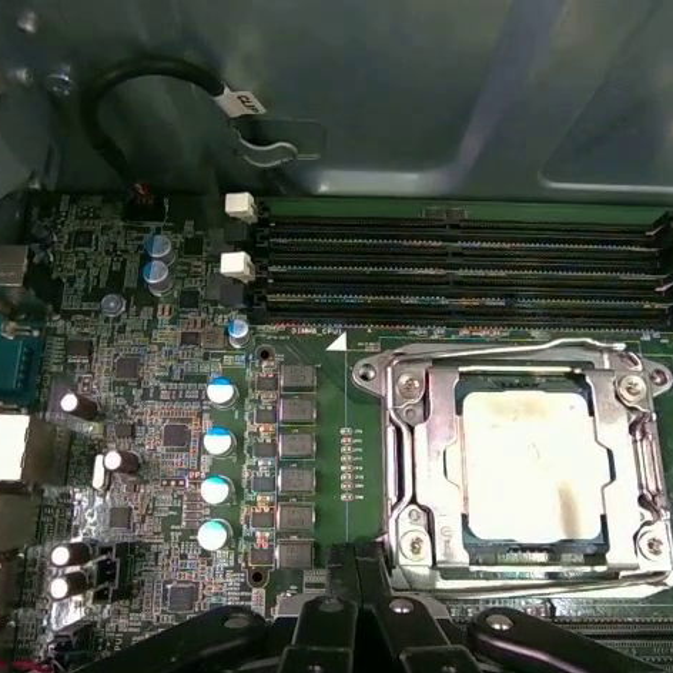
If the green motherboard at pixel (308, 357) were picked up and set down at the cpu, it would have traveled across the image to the right.
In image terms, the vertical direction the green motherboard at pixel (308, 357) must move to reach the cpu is down.
